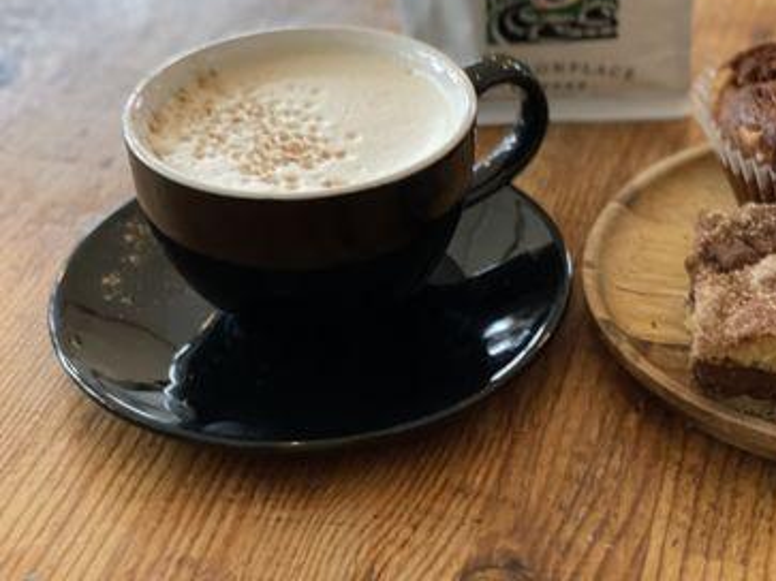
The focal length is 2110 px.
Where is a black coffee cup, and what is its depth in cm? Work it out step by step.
Pixel: (340, 216)
Edges: (152, 225), (541, 139)
Size in the image = sqrt((541 - 152)^2 + (225 - 139)^2) = 398 px
Real size: about 11.7 cm
Distance from the camera = focal length * real size / size in the image = 2110 * 11.7 / 398 = 62.0 cm
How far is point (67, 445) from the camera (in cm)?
62.2
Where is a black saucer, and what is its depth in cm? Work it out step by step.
Pixel: (311, 355)
Edges: (58, 355), (559, 317)
Size in the image = sqrt((559 - 58)^2 + (355 - 317)^2) = 502 px
Real size: about 15.4 cm
Distance from the camera = focal length * real size / size in the image = 2110 * 15.4 / 502 = 64.7 cm
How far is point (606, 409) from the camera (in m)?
0.642
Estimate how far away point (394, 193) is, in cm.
61.8
